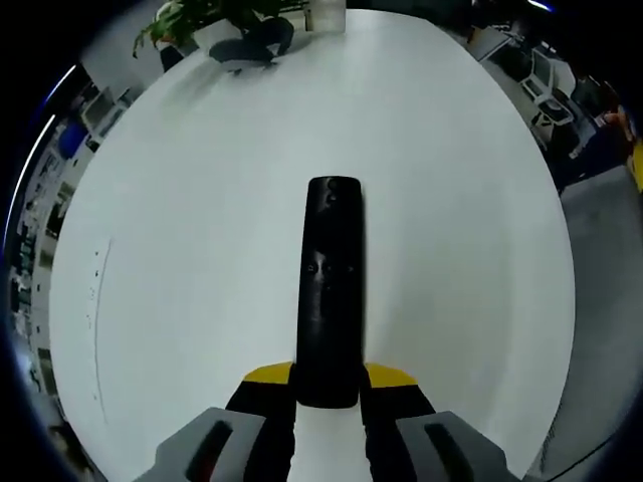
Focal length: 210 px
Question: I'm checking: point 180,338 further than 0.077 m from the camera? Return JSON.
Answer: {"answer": true}

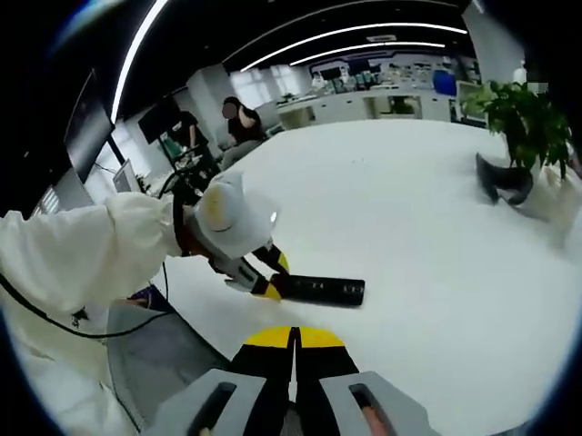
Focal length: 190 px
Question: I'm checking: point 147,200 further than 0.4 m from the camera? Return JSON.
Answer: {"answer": false}

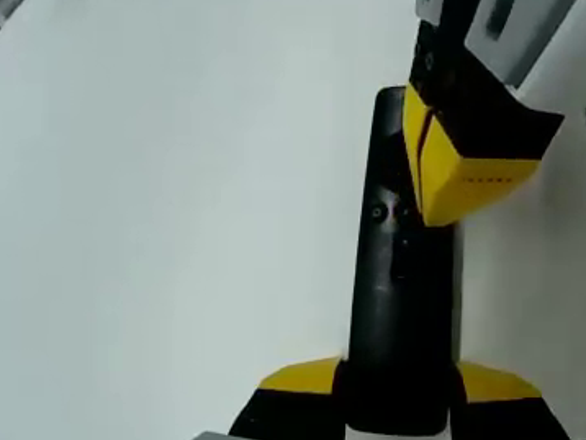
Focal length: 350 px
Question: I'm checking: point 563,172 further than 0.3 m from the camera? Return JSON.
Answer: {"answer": false}

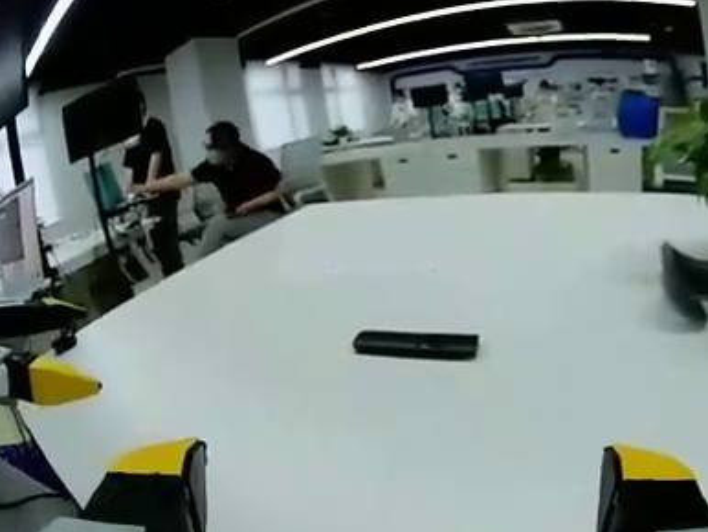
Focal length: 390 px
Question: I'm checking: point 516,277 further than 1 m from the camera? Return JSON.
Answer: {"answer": false}

